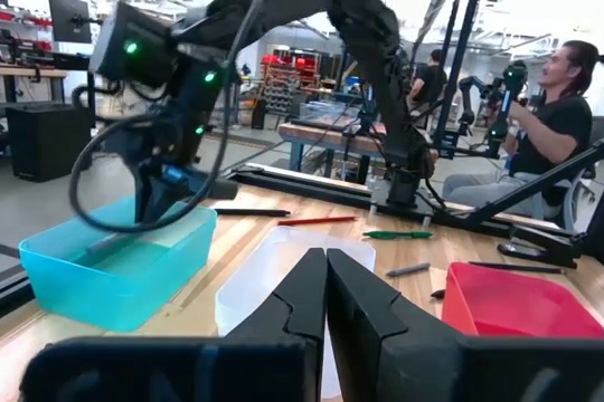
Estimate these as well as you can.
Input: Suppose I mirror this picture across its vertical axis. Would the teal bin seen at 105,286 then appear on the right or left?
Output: Right.
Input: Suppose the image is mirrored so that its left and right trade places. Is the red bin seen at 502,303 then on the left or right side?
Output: Left.
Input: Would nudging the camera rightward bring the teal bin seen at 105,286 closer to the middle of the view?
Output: No.
